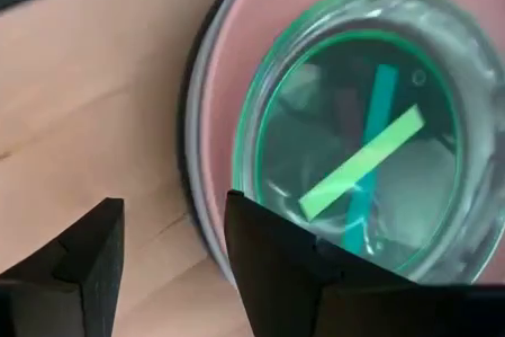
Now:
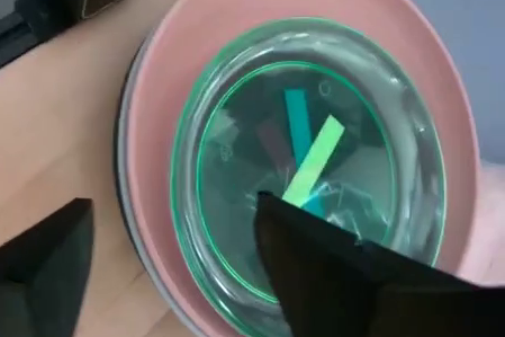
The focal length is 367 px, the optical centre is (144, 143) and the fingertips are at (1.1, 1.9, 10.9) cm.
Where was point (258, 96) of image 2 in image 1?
[350, 60]
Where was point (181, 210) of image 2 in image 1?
[240, 164]
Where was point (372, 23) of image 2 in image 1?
[482, 3]
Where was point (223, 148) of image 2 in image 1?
[293, 103]
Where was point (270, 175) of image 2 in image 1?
[335, 141]
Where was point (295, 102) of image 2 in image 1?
[384, 80]
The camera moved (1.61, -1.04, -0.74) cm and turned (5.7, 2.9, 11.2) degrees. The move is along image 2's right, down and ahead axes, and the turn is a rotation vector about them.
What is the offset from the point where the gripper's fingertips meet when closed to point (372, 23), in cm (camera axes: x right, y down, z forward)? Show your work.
Same point in image 1: (482, 3)
Lens distortion: small
Corrected for the turn = (482, 3) rotated by (-5.7, -2.9, -11.2) degrees = (410, -8)
Shift in x = 410 − 372 = 38 px
Pixels from centre = 410 − 144 = 266 px
Depth = (focal length × move right − pixels from centre × move ahead) / shift = (367 × 1.61 − 266 × (-0.74)) / 38 = (590.87 − (-196.84)) / 38 = 787.71 / 38 = 20.7 cm
Right of the camera ≈ 13.0 cm
Down from the camera ≈ -6.9 cm
Offset = (right, down, depth) − fingertips = (13.0, -6.9, 20.7) − (1.1, 1.9, 10.9) = (11.9, -8.8, 9.8) cm
Is that point where the fingertips would close? no
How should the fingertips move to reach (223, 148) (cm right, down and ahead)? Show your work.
Same point in image 1: (293, 103)
Lens distortion: small
Corrected for the turn = (293, 103) rotated by (-5.7, -2.9, -11.2) degrees = (264, 114)
Shift in x = 264 − 223 = 41 px
Pixels from centre = 264 − 144 = 120 px
Depth = (focal length × move right − pixels from centre × move ahead) / shift = (367 × 1.61 − 120 × (-0.74)) / 41 = (590.87 − (-88.8)) / 41 = 679.67 / 41 = 16.6 cm
Right of the camera = (x − centre x) × depth / focal length = (223 − 144) × 16.6 / 367 = 3.6 cm
Down from the camera = (y − centre y) × depth / focal length = (148 − 143) × 16.6 / 367 = 0.2 cm
Offset = (right, down, depth) − fingertips = (3.6, 0.2, 16.6) − (1.1, 1.9, 10.9) = (2.5, -1.7, 5.7) cm
Is that point where the fingertips would close? no
